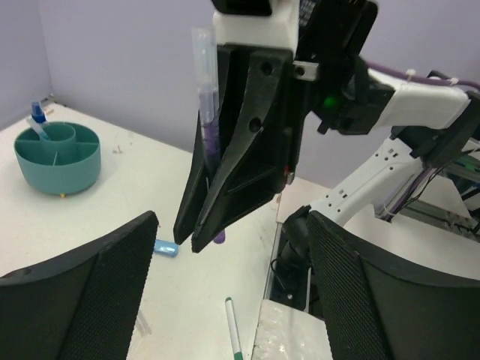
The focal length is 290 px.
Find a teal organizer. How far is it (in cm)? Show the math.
Position in the image: (61, 165)
Endpoints: (49, 122), (71, 192)
Size in the image = √((71 - 49)² + (192 - 122)²) = 73 px
Real size ≈ 14.5 cm
Distance = focal length · real size / size in the image = 290 · 14.5 / 73 = 57.6 cm
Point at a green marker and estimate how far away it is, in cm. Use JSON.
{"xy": [229, 304], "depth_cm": 52.3}
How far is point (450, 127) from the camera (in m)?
0.410
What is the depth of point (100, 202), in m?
0.618
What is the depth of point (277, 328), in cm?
51.5
